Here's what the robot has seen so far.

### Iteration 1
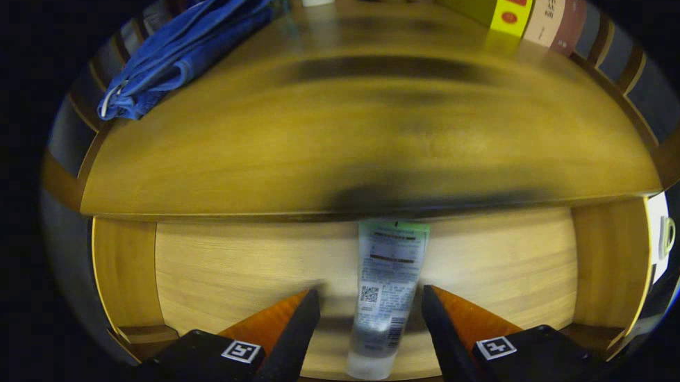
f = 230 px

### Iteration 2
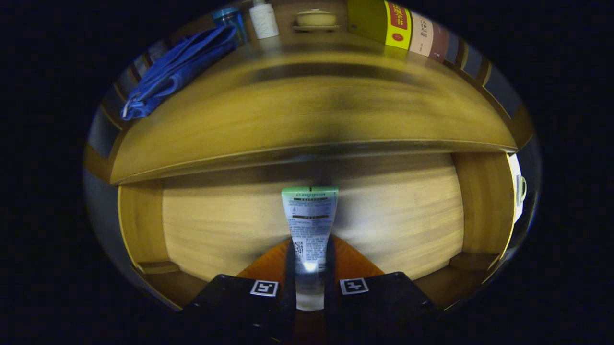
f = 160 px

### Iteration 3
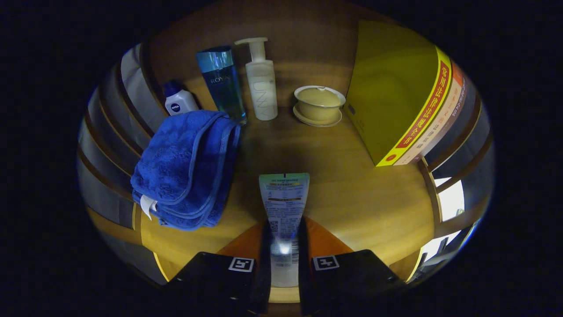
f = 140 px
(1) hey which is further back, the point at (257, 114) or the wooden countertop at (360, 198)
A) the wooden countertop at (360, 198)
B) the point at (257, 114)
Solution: B
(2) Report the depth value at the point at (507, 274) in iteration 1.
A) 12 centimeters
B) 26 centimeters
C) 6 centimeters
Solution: A
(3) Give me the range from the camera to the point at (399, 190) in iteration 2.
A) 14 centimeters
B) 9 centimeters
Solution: A
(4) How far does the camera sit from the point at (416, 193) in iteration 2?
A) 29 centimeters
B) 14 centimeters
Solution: B
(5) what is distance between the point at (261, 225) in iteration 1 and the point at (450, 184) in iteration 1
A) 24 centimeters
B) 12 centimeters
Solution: B
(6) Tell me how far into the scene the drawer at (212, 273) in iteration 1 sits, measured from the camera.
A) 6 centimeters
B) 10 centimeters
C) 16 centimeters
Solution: C
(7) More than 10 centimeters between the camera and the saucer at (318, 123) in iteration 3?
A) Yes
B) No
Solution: A
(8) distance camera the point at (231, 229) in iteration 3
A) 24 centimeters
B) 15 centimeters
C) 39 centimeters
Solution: B
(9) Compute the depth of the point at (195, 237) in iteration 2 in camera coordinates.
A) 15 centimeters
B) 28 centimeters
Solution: A
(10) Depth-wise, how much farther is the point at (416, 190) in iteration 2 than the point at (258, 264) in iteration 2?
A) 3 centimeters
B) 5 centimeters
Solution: B
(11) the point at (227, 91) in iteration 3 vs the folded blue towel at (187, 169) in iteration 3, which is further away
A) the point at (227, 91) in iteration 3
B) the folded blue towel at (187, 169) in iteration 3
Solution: A
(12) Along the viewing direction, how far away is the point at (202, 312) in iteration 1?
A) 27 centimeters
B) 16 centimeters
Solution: B
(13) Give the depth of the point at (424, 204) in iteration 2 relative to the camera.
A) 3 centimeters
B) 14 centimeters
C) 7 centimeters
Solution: B
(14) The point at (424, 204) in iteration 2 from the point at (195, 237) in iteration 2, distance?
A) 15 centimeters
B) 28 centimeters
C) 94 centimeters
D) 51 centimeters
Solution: B
